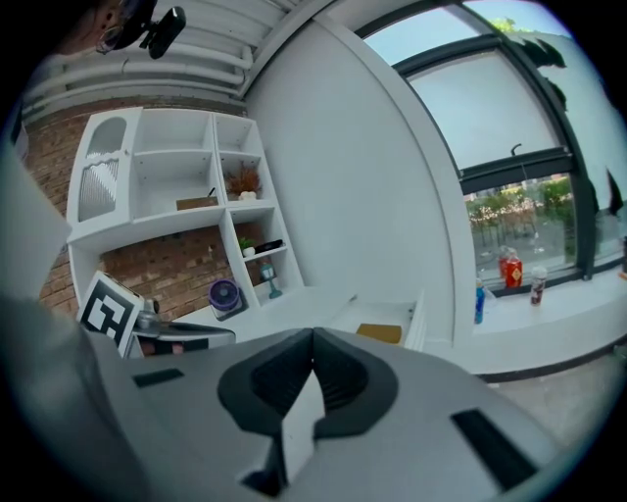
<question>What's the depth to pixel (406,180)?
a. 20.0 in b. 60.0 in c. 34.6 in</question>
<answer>a.</answer>
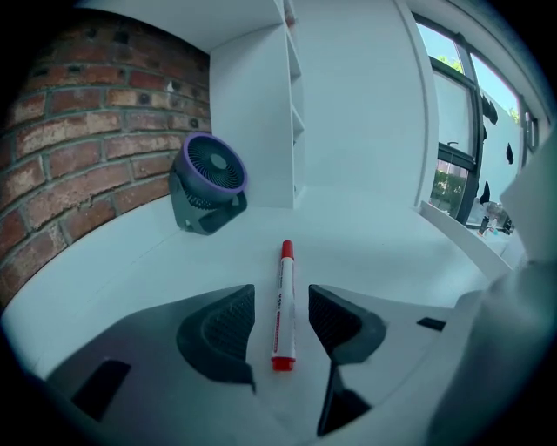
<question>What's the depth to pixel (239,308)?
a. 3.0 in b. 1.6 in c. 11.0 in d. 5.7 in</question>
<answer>a.</answer>
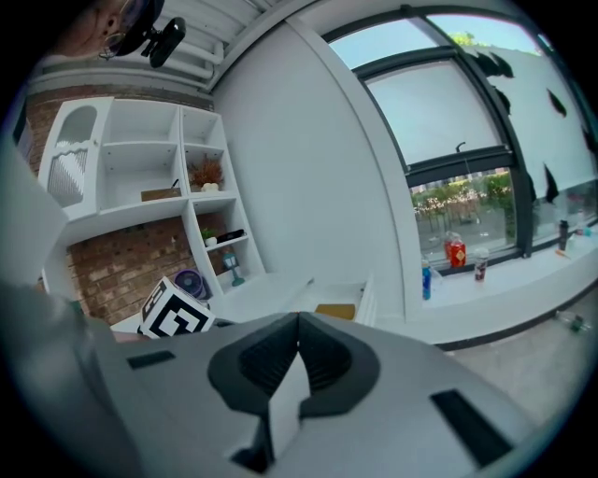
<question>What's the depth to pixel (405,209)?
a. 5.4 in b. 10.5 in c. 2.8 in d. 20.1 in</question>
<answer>d.</answer>
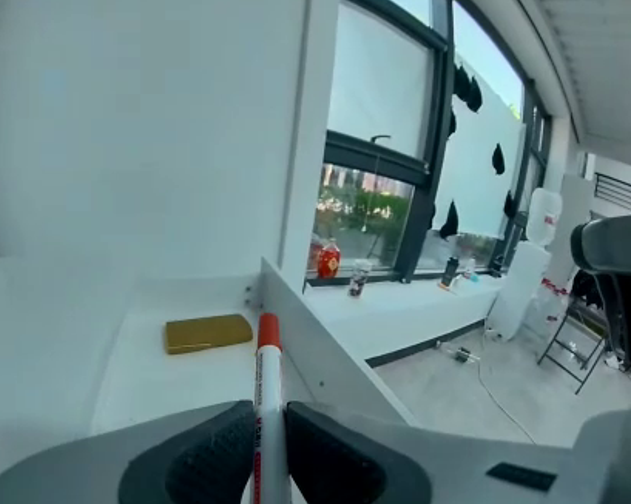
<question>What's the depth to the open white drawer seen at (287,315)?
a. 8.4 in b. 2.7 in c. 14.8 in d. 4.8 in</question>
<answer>c.</answer>
